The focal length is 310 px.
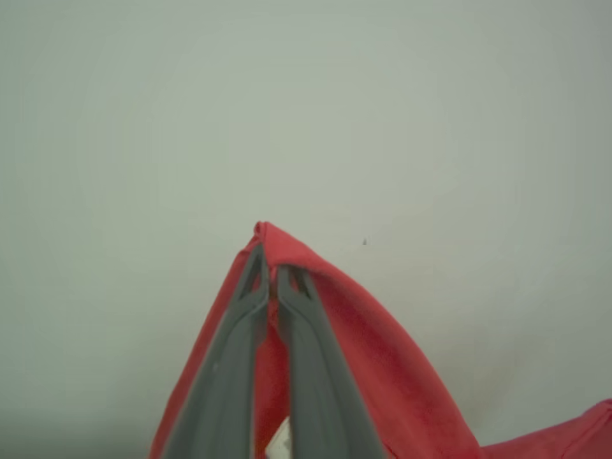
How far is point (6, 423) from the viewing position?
29.1cm

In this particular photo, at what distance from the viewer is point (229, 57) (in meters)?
0.249

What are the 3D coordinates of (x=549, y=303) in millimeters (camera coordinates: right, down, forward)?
(262, 80, 362)

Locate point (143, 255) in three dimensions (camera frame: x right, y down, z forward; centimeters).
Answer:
(-14.6, 2.4, 26.5)

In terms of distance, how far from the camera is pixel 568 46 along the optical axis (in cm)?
32.3

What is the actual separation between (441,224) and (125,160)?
0.948 feet

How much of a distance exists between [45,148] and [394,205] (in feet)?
0.992

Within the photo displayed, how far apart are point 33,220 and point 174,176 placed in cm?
13.0

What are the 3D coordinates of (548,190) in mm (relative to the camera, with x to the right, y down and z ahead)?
(234, -38, 321)

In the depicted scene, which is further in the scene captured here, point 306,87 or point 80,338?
point 80,338

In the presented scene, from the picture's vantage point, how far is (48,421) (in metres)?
0.298

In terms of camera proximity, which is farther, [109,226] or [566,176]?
[566,176]

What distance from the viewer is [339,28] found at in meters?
0.297

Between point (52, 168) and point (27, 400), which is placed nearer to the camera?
point (52, 168)

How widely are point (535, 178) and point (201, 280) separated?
330 mm

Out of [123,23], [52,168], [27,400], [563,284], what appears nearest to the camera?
[52,168]

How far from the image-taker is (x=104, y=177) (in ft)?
0.788

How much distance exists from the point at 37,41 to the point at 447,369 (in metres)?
0.508

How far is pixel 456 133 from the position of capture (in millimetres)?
286

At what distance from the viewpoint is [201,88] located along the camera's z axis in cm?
23.5

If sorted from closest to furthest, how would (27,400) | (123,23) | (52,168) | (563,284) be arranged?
(52,168), (123,23), (27,400), (563,284)

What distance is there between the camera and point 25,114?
215mm

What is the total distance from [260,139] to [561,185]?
0.975ft
